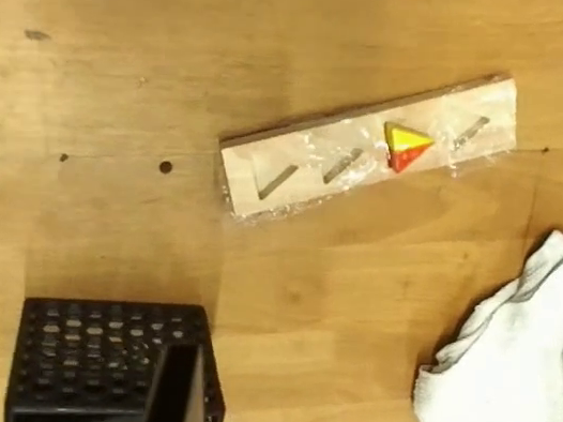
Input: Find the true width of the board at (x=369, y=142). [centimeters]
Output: about 5cm
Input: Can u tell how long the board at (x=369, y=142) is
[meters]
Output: about 0.22m
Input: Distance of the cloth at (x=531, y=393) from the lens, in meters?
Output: about 0.69m
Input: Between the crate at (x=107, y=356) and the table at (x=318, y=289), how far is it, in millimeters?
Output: about 183mm
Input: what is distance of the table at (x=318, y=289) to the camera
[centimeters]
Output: about 62cm
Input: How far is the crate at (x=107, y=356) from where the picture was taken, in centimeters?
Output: about 52cm
